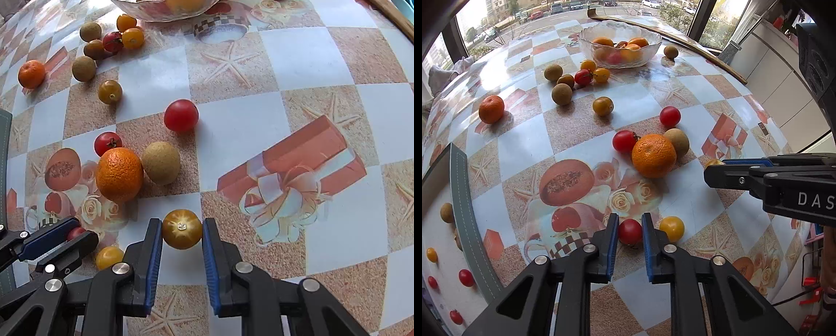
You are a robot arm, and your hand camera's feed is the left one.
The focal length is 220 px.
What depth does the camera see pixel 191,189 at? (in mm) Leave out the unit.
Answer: 150
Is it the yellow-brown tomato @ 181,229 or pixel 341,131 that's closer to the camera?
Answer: yellow-brown tomato @ 181,229
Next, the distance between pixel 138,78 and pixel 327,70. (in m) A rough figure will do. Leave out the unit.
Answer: 0.16
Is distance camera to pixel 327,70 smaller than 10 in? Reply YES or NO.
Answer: YES.
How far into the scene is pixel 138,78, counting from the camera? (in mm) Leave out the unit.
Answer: 178
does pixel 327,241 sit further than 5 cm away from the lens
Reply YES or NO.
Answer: YES.
